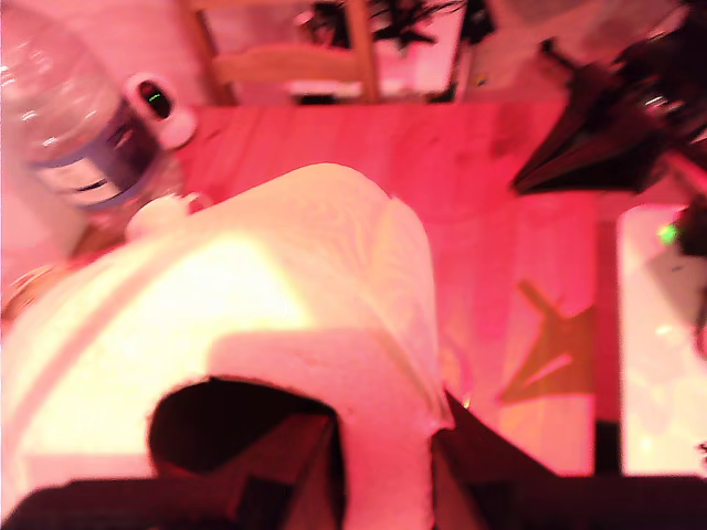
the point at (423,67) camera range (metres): 1.36
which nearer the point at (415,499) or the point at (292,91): point at (415,499)
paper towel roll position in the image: (276,288)
